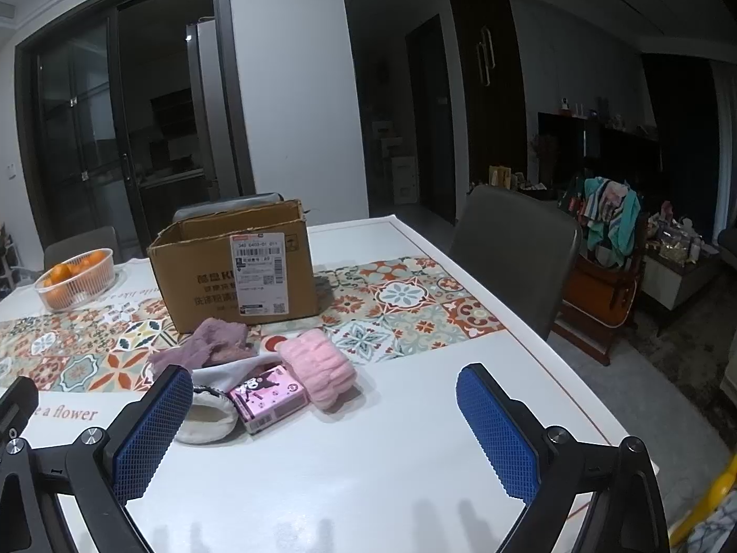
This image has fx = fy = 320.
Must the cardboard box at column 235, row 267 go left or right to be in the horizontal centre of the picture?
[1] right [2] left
1

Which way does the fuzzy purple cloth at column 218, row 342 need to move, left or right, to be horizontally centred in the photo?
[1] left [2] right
2

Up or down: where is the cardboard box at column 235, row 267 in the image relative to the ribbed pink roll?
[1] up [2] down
1

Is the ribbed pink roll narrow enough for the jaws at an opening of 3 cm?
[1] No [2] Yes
1

